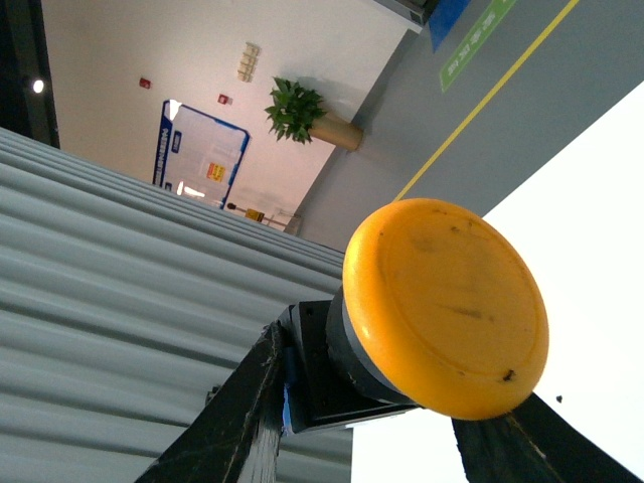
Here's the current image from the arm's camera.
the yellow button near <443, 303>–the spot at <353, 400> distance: 3.7 centimetres
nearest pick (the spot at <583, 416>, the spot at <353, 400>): The spot at <353, 400>
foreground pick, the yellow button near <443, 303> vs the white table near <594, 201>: The yellow button
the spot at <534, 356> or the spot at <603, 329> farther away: The spot at <603, 329>
